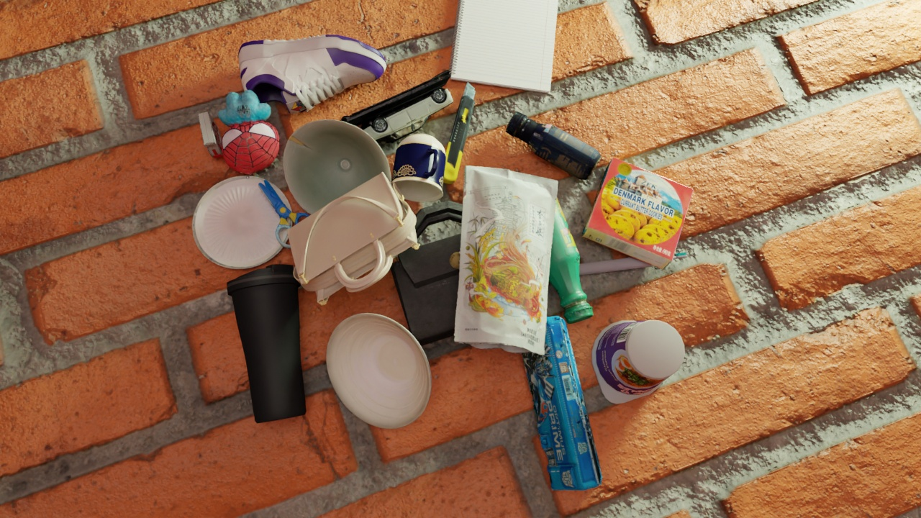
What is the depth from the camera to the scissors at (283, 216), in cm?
104.8
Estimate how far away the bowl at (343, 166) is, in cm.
105.1
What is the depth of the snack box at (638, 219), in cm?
106.5
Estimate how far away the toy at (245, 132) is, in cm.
105.6
